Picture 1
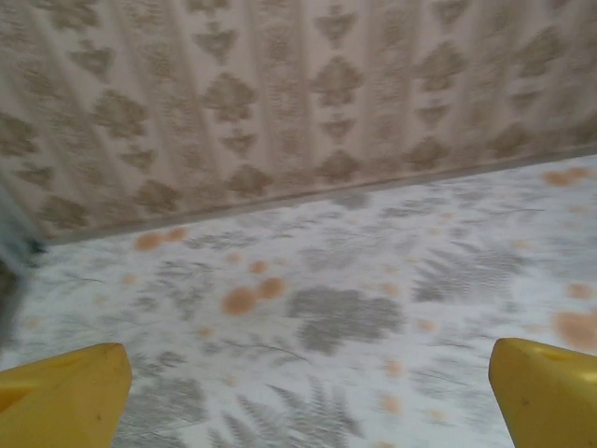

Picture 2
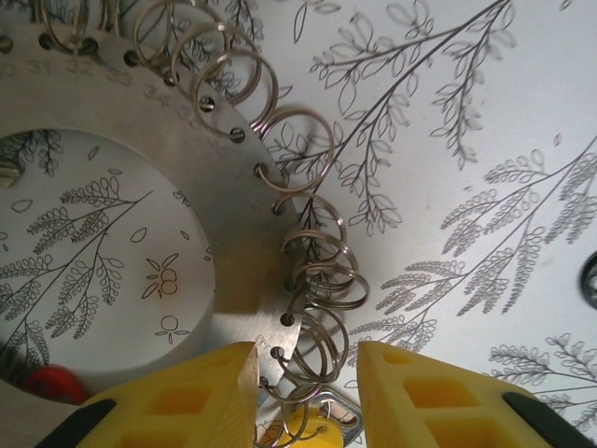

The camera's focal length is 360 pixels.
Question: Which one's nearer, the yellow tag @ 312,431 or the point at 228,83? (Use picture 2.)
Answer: the point at 228,83

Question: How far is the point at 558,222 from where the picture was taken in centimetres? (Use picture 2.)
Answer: 10.7 centimeters

